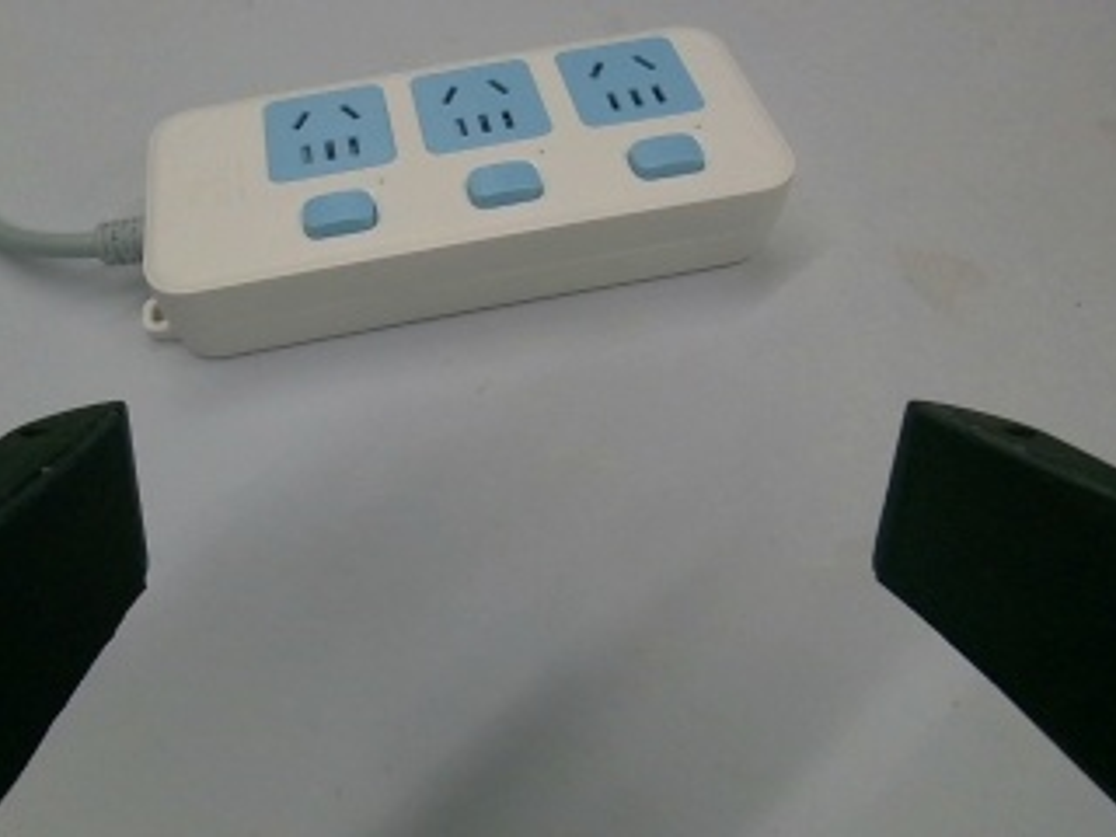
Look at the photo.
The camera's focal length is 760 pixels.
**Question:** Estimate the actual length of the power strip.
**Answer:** ~16.5 cm

